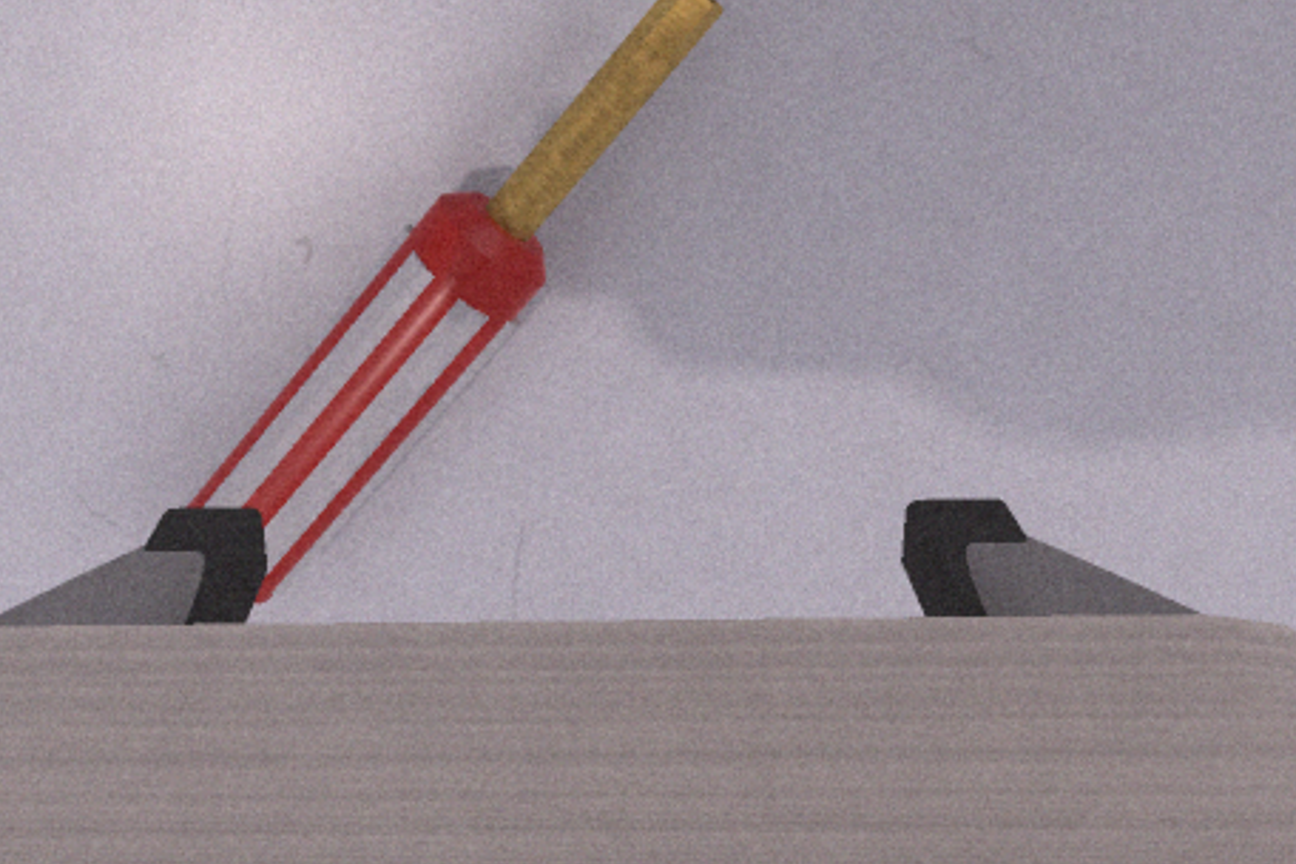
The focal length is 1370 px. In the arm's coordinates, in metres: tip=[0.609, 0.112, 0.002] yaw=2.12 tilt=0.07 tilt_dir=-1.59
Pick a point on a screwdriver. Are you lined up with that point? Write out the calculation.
Screwdriver: at (427, 316)
Going straight down, the gripper lands at: (608, 307)
Error right in the picture ≈ -0.025 m
Error up in the picture ≈ 0.005 m
Picture right, in the arm's axes = (cos(yaw), sin(yaw)) = (cos(2.12), sin(2.12)) = (-0.522, 0.853)
Picture up, in the arm's axes = (-sin(yaw), cos(yaw)) = (-0.853, -0.522)
Move = error right × picture right + error up × picture up = -0.025 × (-0.522, 0.853) + 0.005 × (-0.853, -0.522) = (0.009, -0.024) m
Target = tip + move = (0.609, 0.112) + (0.009, -0.024) = (0.618, 0.088) m
Length of the move = √(0.009² + (-0.024)²) = 0.026 m
Lined up (within 0.02 m)? 0.026 ≥ 0.02, so no
